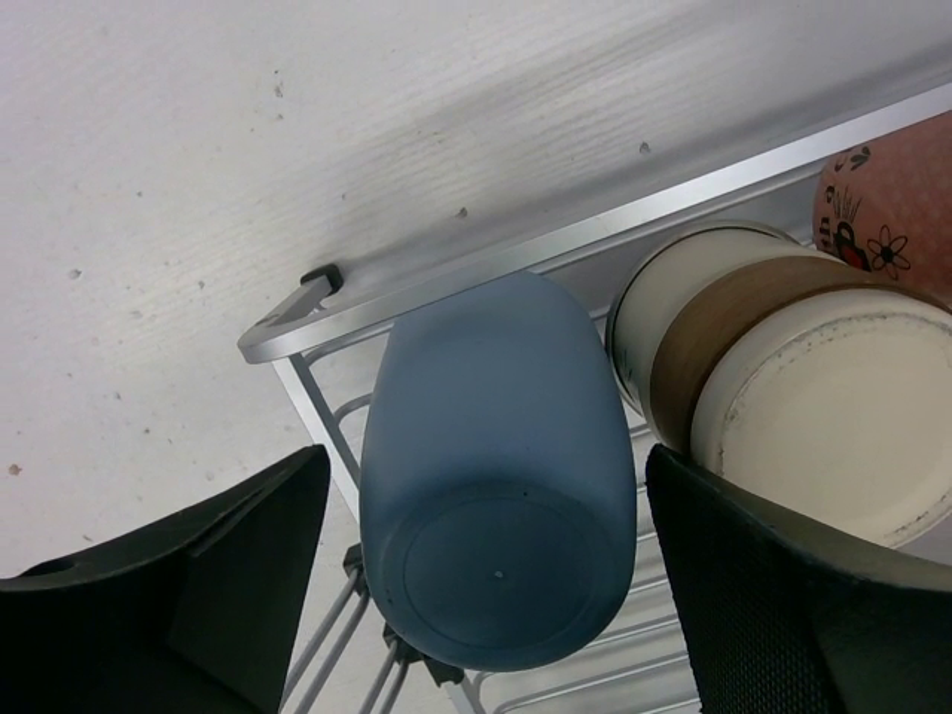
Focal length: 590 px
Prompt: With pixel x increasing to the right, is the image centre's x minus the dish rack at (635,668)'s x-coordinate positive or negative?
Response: negative

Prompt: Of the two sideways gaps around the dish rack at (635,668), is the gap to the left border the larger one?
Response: yes

